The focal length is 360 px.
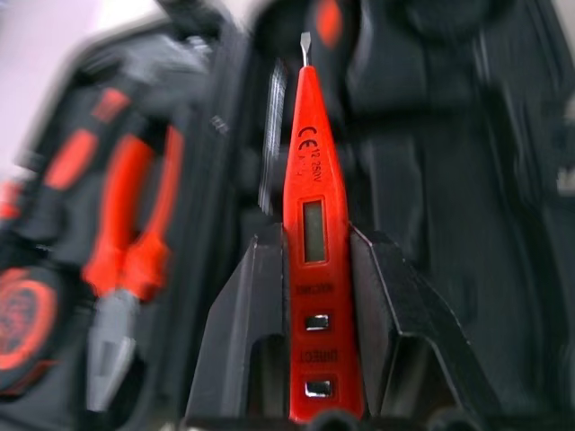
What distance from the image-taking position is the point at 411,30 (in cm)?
16.6

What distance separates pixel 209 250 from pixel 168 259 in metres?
0.021

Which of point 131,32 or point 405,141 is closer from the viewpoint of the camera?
point 405,141

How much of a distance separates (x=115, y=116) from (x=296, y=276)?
0.592ft

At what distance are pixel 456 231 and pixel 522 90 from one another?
58mm

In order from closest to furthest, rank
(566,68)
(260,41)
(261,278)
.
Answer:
1. (261,278)
2. (566,68)
3. (260,41)

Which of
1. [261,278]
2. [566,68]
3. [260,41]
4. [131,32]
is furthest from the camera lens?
[131,32]

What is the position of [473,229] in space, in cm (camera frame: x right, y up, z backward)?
(7.0, -0.5, -13.2)

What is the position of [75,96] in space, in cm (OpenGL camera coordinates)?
(-14.4, 8.2, -24.0)

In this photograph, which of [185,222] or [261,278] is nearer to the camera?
[261,278]

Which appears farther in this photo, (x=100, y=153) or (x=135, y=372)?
(x=100, y=153)

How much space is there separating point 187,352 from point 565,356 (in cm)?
12.6

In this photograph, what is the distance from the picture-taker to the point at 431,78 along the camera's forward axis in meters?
0.155

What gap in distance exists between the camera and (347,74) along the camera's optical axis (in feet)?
0.547

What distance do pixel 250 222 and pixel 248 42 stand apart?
10.6cm

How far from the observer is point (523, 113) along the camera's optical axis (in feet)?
0.422

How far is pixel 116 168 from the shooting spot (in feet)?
0.617

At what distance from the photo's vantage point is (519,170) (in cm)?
12.6

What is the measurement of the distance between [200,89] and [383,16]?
10.0cm

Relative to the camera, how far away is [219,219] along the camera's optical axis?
0.514ft

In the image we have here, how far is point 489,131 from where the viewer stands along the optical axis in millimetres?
138

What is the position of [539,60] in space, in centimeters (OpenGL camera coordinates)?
(9.6, 5.9, -13.2)

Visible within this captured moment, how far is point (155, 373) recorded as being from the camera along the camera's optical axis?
0.138m
